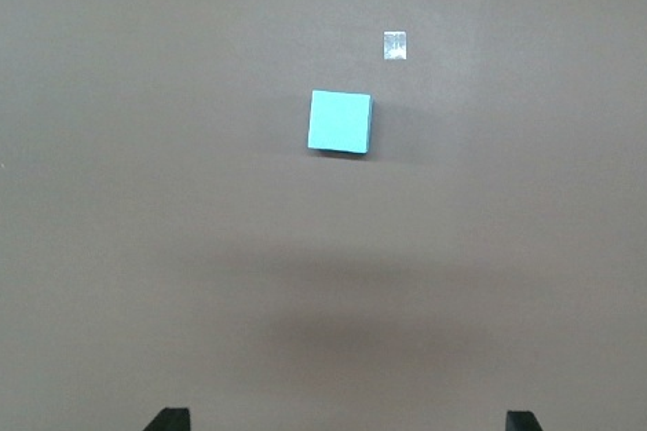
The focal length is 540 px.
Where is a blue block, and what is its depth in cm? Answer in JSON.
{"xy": [339, 116], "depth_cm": 55.5}
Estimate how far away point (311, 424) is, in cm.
66.5
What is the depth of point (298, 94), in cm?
60.1
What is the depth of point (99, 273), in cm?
63.7
